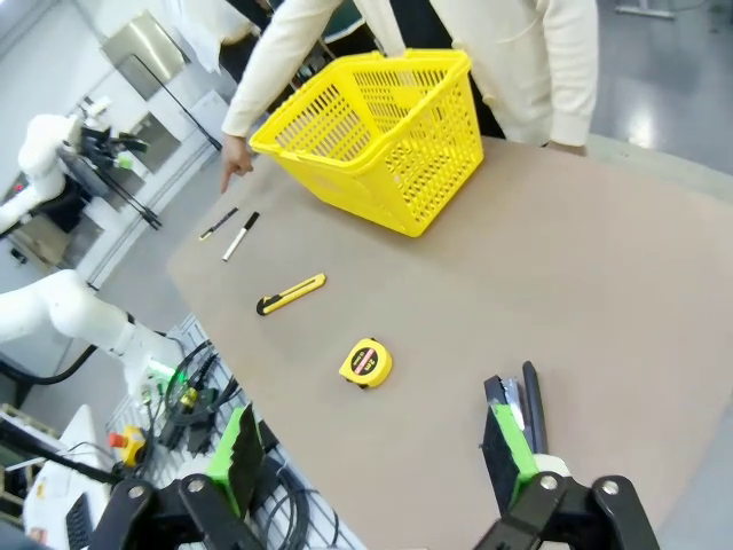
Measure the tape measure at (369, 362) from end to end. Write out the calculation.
True span ≈ 5.7 cm
Opposite edges: (356, 383), (381, 344)
Apparent span = √((381 - 356)² + (383 - 344)²) = 46 px
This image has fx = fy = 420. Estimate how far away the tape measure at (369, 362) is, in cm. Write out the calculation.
Distance = focal length · true span / apparent span = 420 · 5.7 / 46 = 52.0 cm
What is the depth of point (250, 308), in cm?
74.7
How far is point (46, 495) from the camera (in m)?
0.94
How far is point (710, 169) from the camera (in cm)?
127.8
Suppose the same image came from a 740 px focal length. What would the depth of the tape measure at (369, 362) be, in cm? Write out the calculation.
Distance = focal length · true span / apparent span = 740 · 5.7 / 46 = 91.7 cm
